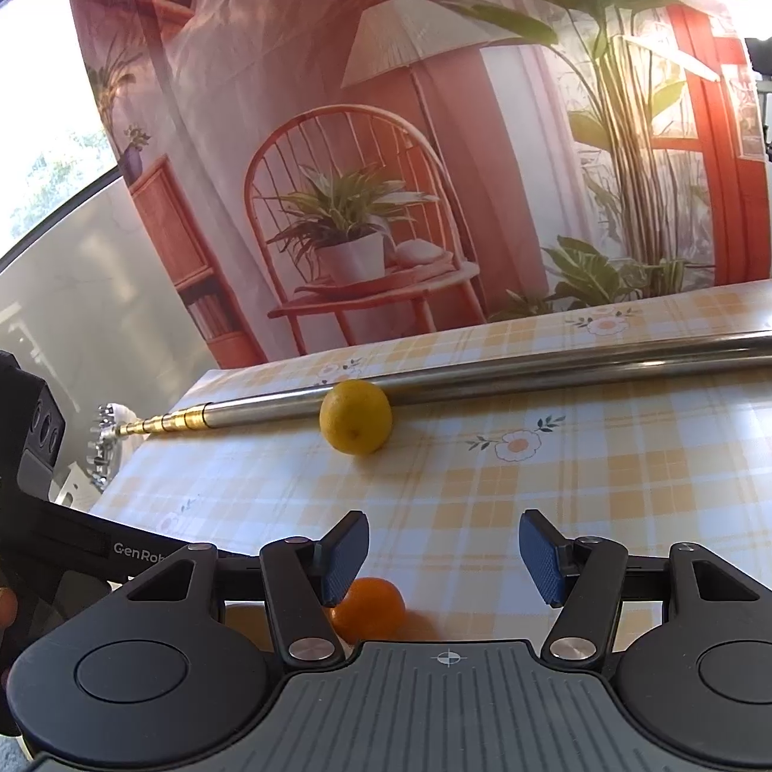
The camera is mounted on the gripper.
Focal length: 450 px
the on-screen vertical direction for getting the large yellow citrus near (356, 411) to the larger orange near (369, 612) is down
the larger orange near (369, 612) is the destination; in depth from the camera, the large yellow citrus goes closer
